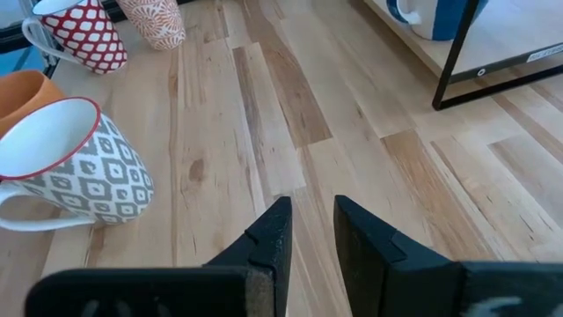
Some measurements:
Query: Report the 3D vector pointing from the gripper's fingertips to the white handle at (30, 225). Axes: x forward, y left, z up. Units: centimeters.
Result: (12.4, 22.3, -3.7)
